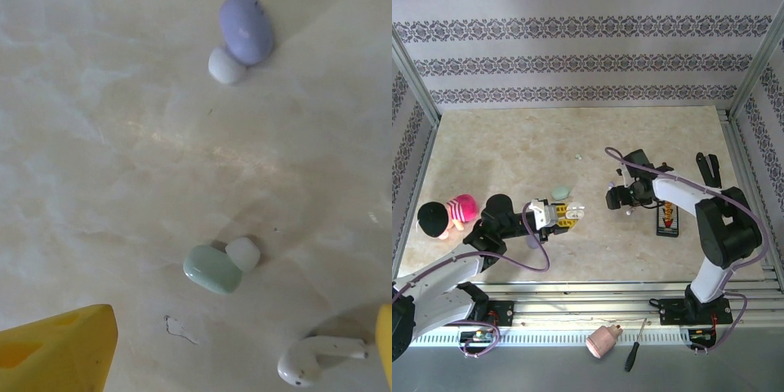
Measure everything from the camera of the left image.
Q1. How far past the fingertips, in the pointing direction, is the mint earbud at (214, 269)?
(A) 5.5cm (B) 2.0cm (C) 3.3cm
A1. B

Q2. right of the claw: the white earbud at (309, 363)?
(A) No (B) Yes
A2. B

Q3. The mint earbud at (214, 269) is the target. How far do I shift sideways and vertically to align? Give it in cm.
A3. 1.1cm to the left, then 0.3cm up

